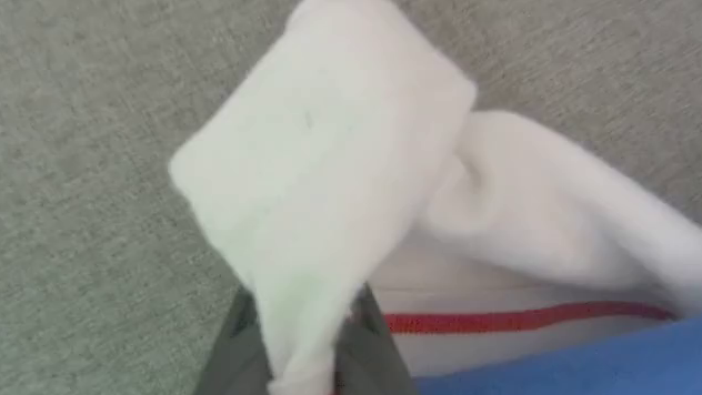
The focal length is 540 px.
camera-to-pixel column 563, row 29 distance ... 15.4 cm
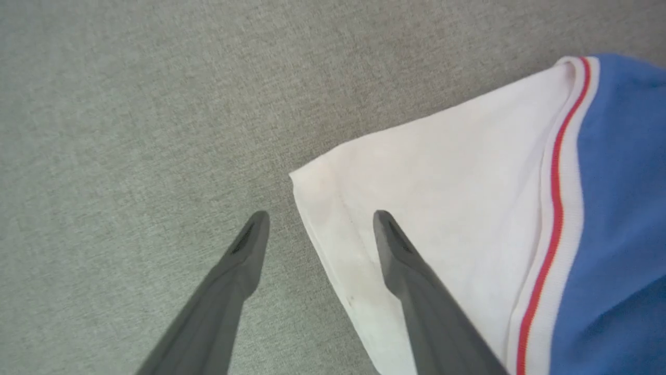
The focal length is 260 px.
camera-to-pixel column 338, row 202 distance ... 12.1 cm
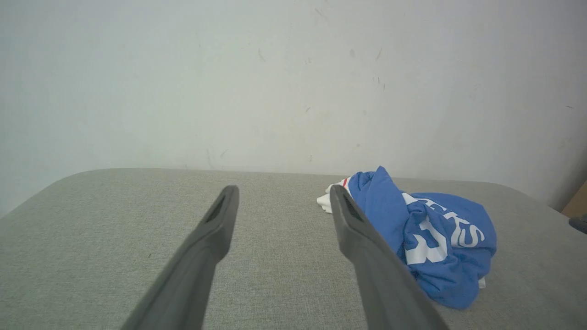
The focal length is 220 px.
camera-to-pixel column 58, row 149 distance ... 51.6 cm
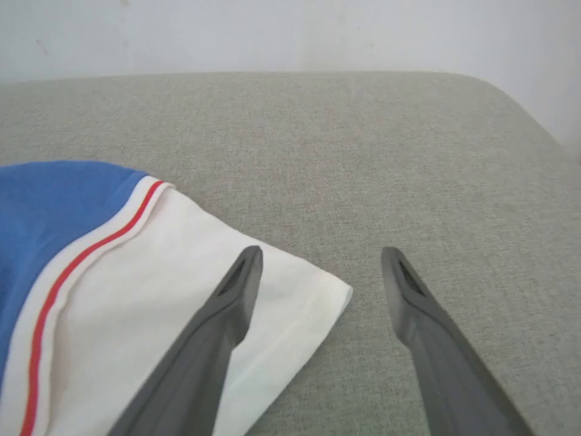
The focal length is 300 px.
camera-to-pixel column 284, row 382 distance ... 12.3 cm
